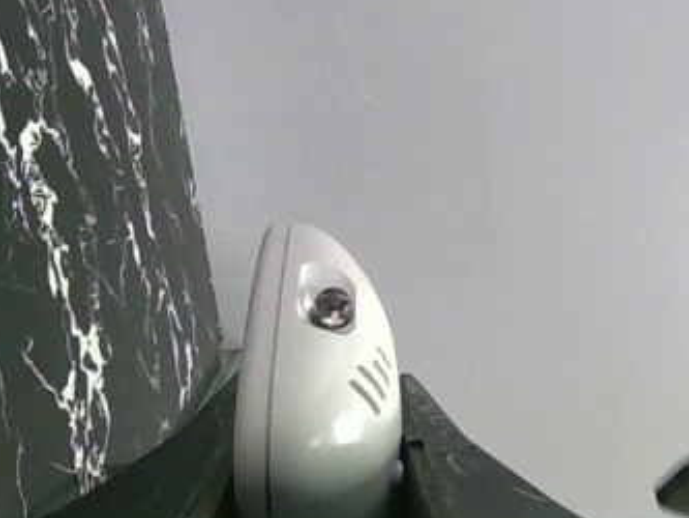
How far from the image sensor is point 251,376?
0.093m

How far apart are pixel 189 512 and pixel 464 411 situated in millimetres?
696

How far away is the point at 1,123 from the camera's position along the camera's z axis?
0.357 meters

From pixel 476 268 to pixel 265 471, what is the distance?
64.2cm

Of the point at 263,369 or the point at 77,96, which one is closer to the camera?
the point at 263,369

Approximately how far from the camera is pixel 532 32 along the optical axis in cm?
66.1

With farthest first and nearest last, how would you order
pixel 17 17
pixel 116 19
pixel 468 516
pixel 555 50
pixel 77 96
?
pixel 555 50
pixel 116 19
pixel 77 96
pixel 17 17
pixel 468 516

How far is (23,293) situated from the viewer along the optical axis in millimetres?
361

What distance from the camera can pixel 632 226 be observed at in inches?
27.52

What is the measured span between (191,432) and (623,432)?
0.715m

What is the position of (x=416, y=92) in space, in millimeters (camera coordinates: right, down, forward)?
(60, -138, 679)

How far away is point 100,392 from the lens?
431 mm

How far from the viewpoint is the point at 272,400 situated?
8.9cm

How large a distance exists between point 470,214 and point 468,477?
0.621 meters

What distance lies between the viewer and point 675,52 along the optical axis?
0.658 metres

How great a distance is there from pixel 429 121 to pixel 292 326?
1.989 ft

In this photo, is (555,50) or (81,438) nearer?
(81,438)

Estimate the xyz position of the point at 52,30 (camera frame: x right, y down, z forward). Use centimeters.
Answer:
(-15.2, -11.9, 42.0)

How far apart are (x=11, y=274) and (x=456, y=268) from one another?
440 millimetres

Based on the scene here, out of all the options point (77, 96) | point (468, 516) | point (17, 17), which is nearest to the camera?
point (468, 516)

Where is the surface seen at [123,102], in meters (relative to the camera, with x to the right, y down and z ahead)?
(-0.139, -0.098, 0.507)

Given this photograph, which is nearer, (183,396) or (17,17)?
(17,17)

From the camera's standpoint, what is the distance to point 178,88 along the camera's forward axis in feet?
2.130
